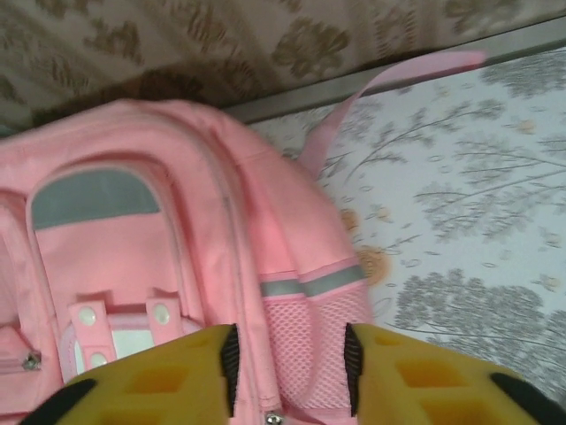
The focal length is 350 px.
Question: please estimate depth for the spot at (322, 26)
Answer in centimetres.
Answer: Maybe 26.8 cm.

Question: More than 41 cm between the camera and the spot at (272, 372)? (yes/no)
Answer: No

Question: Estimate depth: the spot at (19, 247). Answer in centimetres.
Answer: About 24.4 cm.

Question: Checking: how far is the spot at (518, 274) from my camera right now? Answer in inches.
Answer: 8.9 in.

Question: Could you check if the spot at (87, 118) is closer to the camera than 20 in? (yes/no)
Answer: Yes

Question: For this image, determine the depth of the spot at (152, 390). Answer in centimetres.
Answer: Roughly 6.7 cm.

